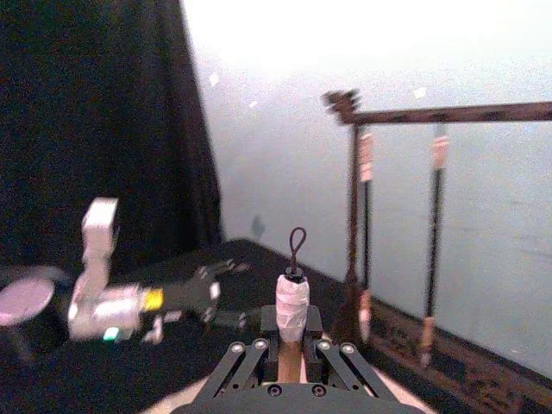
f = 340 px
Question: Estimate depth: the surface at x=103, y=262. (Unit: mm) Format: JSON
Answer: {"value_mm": 355}

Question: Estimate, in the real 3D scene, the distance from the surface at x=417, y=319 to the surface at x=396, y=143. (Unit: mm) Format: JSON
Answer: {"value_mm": 294}

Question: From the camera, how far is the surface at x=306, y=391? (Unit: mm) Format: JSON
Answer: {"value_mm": 95}

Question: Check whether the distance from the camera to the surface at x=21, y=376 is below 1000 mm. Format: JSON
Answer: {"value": true}

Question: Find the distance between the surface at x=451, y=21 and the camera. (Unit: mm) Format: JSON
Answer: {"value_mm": 422}

